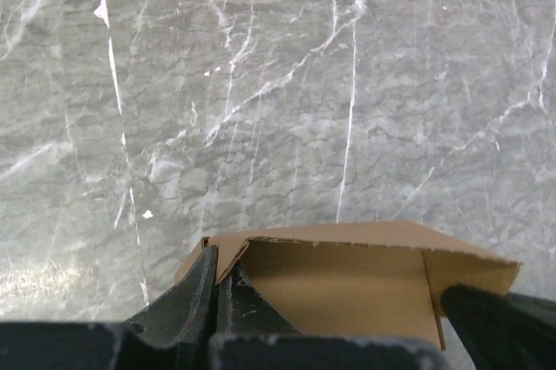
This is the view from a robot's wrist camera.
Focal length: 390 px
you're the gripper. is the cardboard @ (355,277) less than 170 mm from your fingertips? yes
